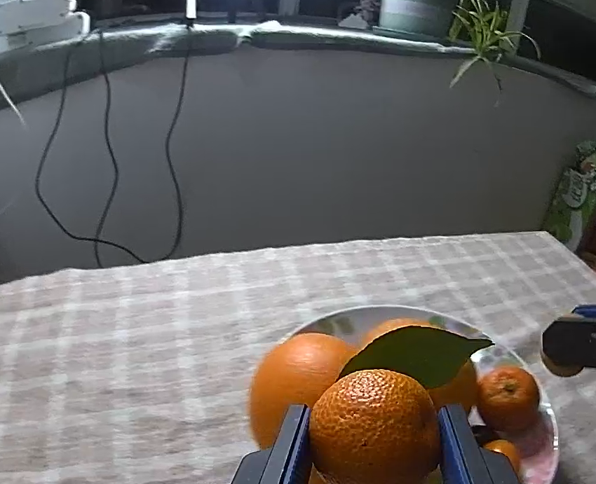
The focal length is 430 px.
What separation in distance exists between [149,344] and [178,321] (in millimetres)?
32

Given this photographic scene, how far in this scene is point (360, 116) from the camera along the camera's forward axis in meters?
0.67

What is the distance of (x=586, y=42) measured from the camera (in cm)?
152.6

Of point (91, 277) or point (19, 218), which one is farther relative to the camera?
point (19, 218)

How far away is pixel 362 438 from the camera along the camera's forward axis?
0.306 ft

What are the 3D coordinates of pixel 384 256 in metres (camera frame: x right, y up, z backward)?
(0.085, -0.014, -0.421)

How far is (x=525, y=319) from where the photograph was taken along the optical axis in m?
0.34

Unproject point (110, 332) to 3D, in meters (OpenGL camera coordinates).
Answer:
(-0.147, -0.064, -0.307)

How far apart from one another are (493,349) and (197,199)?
0.52 m

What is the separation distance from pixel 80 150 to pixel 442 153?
60.0 cm

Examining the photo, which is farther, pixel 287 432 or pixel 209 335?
pixel 209 335

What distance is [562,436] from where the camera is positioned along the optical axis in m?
0.23

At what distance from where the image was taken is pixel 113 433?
0.23 metres

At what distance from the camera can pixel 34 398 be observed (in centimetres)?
24.6

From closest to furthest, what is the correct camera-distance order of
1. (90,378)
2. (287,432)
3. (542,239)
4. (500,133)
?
(287,432) < (90,378) < (542,239) < (500,133)

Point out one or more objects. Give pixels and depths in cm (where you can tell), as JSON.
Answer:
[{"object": "table", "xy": [104, 365], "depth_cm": 27.7}, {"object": "green leaf", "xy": [419, 354]}]

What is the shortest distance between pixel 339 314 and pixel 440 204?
1.910ft

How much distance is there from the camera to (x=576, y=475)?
0.20 m
